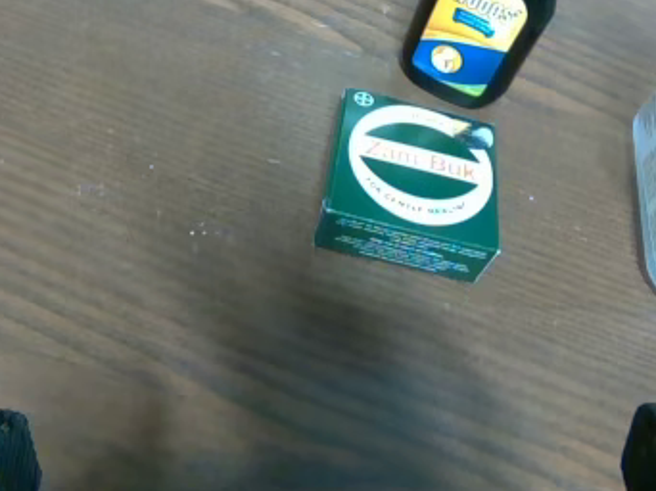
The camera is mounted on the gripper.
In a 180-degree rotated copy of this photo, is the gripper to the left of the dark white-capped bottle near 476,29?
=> no
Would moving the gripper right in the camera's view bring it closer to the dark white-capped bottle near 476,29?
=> yes
